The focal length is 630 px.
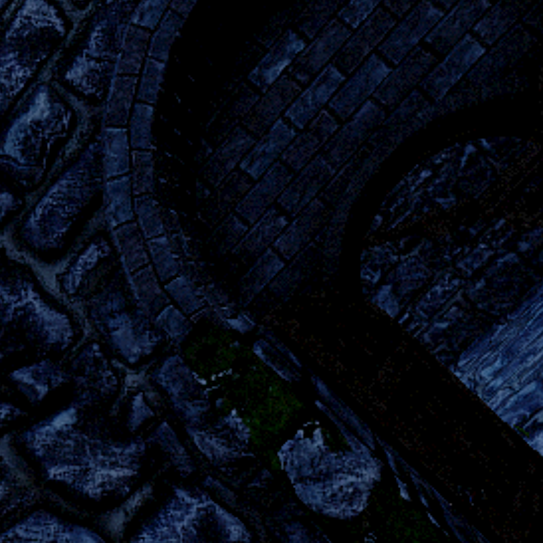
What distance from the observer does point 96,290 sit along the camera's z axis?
3668 millimetres

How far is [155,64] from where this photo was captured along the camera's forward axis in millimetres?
3553

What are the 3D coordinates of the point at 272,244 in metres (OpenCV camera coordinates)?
(-0.02, -0.17, 4.58)

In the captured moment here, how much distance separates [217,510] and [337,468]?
739 mm

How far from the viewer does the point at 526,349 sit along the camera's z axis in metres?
8.84

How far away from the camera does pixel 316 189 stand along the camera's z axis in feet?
15.0

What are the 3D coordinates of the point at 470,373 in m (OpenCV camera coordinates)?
(2.97, 1.60, 9.94)

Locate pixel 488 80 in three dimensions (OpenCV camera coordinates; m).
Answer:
(1.39, -1.24, 4.47)

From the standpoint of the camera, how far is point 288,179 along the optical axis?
4.58 meters

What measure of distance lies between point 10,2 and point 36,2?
16 cm

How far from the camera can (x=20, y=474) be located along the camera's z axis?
124 inches

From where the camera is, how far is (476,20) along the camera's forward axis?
4.48m

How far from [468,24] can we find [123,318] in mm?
2974

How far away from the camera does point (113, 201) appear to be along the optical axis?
3571mm

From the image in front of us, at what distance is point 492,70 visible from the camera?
14.6 feet
